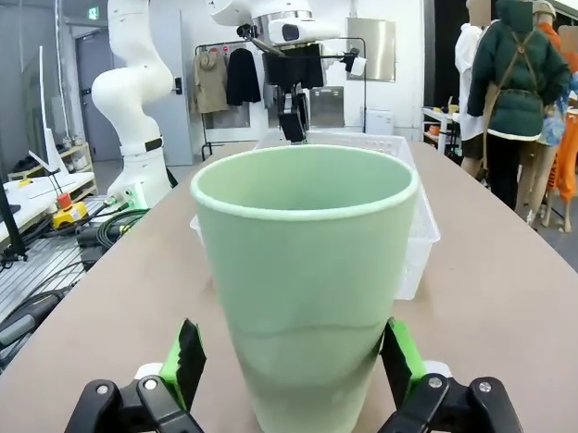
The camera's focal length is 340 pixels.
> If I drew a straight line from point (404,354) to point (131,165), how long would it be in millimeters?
The vector from point (404,354) to point (131,165) has a length of 849 mm.
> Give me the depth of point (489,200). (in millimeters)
In camera coordinates, point (489,200) has a depth of 500 mm.
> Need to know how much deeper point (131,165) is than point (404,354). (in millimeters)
Subtracting the depth of point (404,354) from that of point (131,165) gives 698 mm.
